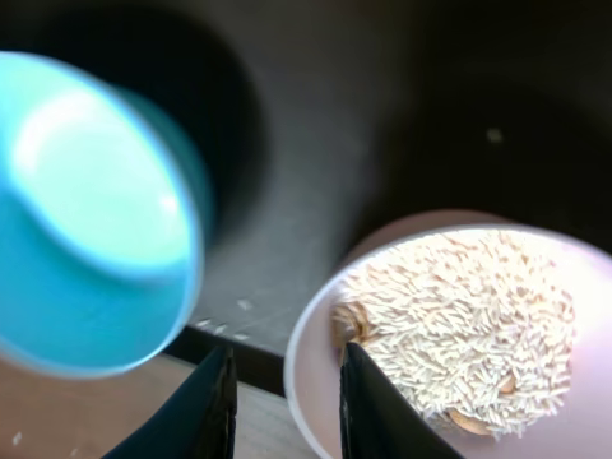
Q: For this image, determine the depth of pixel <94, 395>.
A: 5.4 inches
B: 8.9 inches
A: B: 8.9 inches
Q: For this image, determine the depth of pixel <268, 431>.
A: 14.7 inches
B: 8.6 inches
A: B: 8.6 inches
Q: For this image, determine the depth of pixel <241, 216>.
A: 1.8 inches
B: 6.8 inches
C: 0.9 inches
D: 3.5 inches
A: B: 6.8 inches
